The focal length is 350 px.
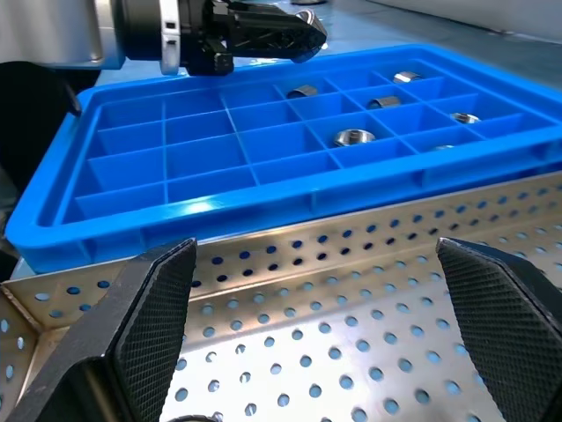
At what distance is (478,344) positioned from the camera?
0.083 m

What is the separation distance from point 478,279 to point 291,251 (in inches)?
4.83

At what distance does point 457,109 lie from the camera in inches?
12.91

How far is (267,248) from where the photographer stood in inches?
7.64

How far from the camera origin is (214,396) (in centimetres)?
16.3

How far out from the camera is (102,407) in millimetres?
57

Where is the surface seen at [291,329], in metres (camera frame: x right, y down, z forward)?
(0.005, 0.064, 0.187)

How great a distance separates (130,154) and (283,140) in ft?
0.390

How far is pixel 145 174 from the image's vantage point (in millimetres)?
265

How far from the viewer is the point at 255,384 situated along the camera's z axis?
0.166 meters

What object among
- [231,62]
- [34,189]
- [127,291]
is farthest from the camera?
[231,62]

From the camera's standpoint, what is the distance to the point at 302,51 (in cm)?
29.7

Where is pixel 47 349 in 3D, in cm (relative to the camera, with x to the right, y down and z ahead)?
(-12.5, 7.4, 18.0)

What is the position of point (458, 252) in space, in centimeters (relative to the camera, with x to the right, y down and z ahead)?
(4.7, 1.1, 9.2)

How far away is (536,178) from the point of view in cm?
21.8

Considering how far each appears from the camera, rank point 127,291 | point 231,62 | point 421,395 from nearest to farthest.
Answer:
1. point 127,291
2. point 421,395
3. point 231,62

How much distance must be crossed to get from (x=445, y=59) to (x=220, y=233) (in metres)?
0.334

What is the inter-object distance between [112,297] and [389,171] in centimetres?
17.4

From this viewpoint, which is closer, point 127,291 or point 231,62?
point 127,291

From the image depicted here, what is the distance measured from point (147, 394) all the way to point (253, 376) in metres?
0.114

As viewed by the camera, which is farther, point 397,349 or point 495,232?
point 495,232

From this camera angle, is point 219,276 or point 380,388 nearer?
point 380,388
